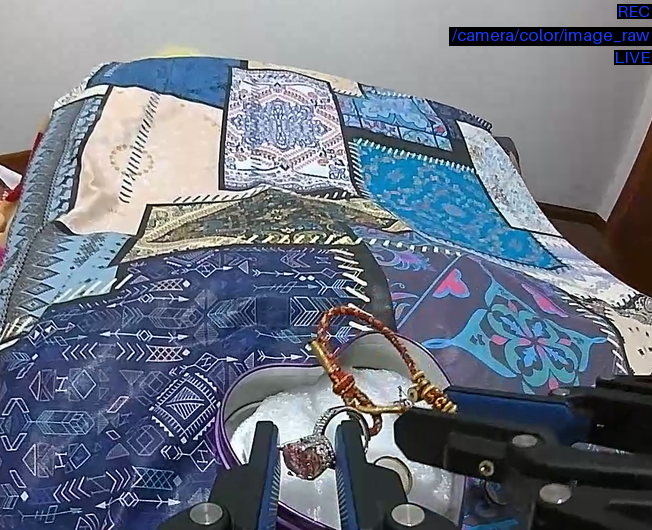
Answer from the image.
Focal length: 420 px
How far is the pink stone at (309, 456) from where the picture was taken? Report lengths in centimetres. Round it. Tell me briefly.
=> It's roughly 13 cm from the lens.
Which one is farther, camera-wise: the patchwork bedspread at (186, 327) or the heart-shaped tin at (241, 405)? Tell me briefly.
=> Probably the patchwork bedspread.
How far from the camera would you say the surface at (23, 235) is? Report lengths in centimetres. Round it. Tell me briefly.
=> Close to 33 cm.
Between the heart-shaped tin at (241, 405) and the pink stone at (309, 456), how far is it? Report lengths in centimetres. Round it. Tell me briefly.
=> I get 4 cm.
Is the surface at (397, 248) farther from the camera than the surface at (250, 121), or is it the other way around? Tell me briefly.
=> The surface at (250, 121) is farther.
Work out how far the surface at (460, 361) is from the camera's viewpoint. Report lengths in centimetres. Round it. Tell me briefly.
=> Maybe 21 cm.
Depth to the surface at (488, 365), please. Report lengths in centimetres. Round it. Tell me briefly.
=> Around 21 cm.
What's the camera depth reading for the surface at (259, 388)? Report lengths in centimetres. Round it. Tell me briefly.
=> Its depth is about 15 cm.
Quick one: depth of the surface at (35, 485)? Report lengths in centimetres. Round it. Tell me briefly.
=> Roughly 13 cm.
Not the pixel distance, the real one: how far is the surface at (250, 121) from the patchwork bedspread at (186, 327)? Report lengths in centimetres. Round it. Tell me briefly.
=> Best guess: 44 cm.
